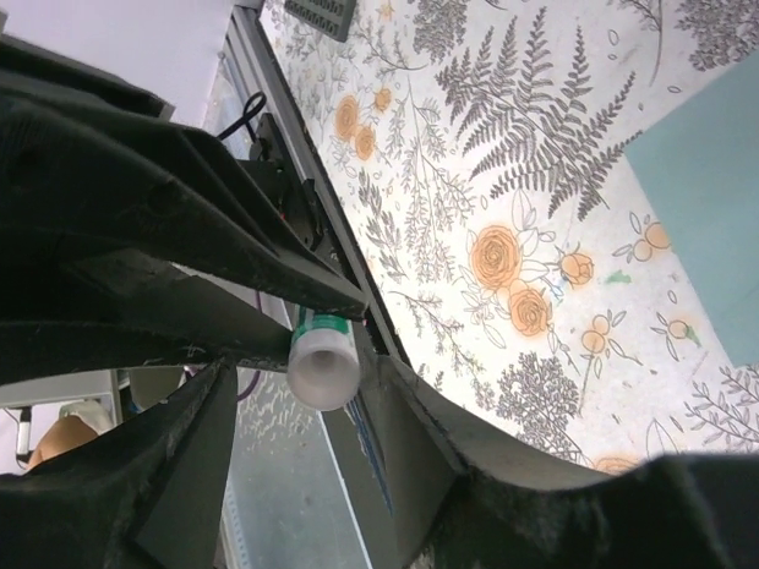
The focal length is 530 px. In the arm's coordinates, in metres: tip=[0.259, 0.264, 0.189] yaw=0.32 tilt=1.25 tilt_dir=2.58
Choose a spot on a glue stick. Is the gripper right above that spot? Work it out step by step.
Glue stick: pixel (325, 372)
Where the gripper would land: (307, 364)
Offset right in the image ≈ 0.009 m
Offset up in the image ≈ -0.001 m
Image right, in the arm's axes = (cos(yaw), sin(yaw)) = (cos(0.32), sin(0.32)) = (0.949, 0.315)
Image up, in the arm's axes = (-sin(yaw), cos(yaw)) = (-0.315, 0.949)
Move = offset right × image right + offset up × image up = 0.009 × (0.949, 0.315) + (-0.001) × (-0.315, 0.949) = (0.009, 0.002) m
Goal = tip + move = (0.259, 0.264) + (0.009, 0.002) = (0.268, 0.266) m
Distance to move = √(0.009² + 0.002²) = 0.009 m
Lined up (within 0.02 m)? 0.009 < 0.02, so yes
